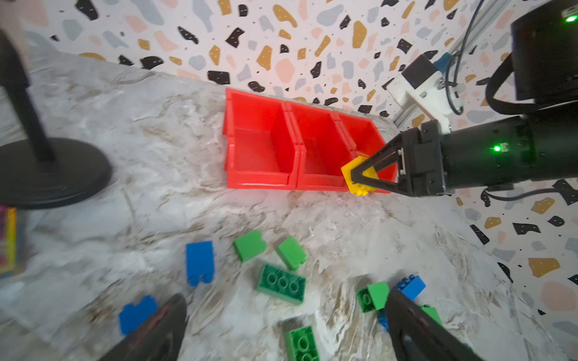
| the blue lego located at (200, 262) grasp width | 3 centimetres. |
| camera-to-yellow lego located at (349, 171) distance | 28 centimetres. |
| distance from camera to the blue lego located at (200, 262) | 24 centimetres. |
